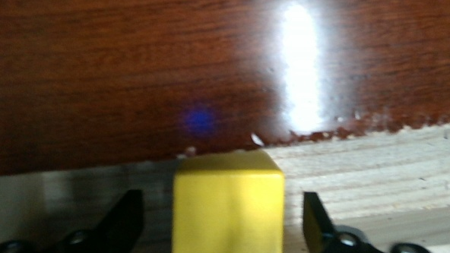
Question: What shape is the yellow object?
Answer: Block-shaped, like a cube

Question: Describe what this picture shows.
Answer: A yellow block sits between two dark gripper fingers, next to a shiny reddish-brown wooden surface with a chipped edge and a paler wood-grained surface.

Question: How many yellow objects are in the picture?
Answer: There is one yellow object.

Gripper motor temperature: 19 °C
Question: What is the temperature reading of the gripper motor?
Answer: The gripper motor temperature is 19 °C.

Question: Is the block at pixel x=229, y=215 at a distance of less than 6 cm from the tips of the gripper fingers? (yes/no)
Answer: yes

